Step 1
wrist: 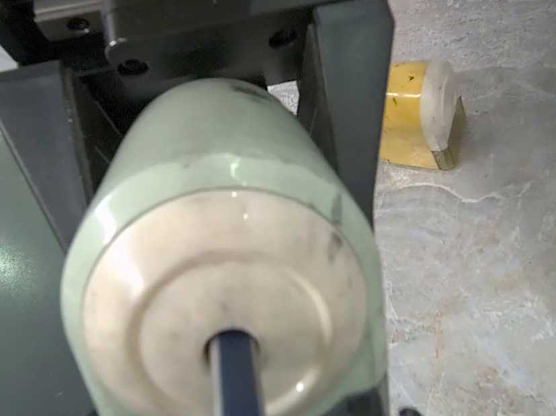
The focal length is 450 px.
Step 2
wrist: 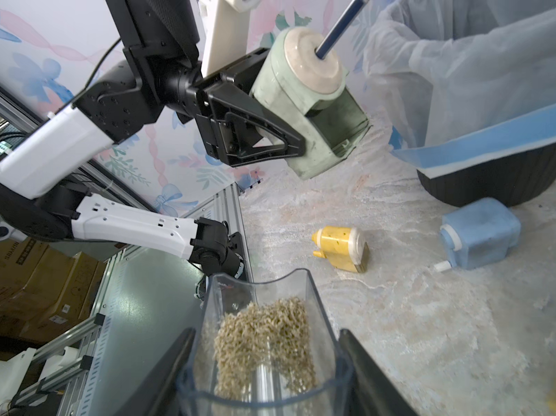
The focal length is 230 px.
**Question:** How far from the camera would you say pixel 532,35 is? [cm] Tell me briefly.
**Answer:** Approximately 18.8 cm.

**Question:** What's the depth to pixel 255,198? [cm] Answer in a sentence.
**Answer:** It's 68.1 cm away.

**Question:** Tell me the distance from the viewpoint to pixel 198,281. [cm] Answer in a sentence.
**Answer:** It's 59.5 cm away.

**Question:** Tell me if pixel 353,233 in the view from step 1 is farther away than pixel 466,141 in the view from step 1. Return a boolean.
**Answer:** False

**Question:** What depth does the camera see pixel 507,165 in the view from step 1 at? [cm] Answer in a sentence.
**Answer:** That's 33.5 cm.

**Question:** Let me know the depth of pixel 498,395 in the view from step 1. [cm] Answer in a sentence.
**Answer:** Pixel 498,395 in the view from step 1 sits about 29.5 cm away.

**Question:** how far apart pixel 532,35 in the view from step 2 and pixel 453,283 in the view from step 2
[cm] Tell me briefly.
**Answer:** Somewhere around 28.6 cm.

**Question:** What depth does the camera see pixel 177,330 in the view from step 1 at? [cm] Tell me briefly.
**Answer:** Estimated at 7.0 cm.

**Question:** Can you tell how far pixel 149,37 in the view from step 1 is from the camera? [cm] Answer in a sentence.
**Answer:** I'd say 10.2 cm.

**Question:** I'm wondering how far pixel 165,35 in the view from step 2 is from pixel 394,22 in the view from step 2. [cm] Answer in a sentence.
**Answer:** My estimate is 27.3 cm.

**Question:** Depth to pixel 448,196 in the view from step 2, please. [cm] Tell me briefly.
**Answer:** 39.8 cm or so.

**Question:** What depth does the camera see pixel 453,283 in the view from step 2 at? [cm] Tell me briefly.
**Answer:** Approximately 35.0 cm.

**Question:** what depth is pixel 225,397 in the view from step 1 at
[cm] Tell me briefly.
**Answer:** Close to 6.3 cm.

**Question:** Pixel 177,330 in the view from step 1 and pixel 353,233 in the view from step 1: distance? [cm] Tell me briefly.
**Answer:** Approximately 3.1 cm.

